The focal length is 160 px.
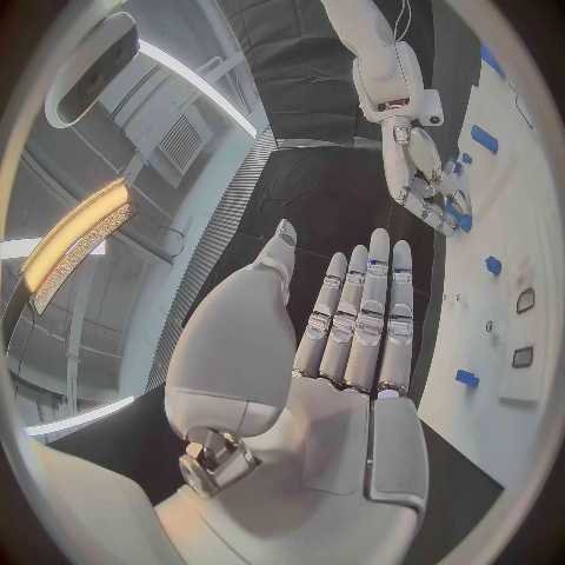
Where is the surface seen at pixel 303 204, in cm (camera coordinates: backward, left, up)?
(-101.2, -12.2, 42.9)

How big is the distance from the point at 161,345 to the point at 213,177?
1639 mm

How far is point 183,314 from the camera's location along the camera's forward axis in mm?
1249

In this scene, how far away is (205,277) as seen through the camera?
1256 millimetres

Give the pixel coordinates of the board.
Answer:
(536, 236)

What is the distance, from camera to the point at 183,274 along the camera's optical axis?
4.613 ft

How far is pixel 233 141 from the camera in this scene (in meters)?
1.785

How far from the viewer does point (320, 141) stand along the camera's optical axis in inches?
45.35

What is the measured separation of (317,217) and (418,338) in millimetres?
772

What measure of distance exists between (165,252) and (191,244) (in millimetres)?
459

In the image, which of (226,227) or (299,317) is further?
(226,227)

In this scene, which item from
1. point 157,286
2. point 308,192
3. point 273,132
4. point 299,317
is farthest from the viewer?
point 157,286

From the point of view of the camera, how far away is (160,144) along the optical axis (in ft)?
3.980

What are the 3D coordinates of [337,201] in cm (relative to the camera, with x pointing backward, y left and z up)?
(-91.4, -32.7, 41.2)

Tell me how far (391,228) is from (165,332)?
77.43 inches

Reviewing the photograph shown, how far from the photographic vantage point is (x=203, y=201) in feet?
5.274

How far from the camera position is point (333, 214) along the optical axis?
90.2 cm

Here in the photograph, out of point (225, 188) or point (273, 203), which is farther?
point (225, 188)
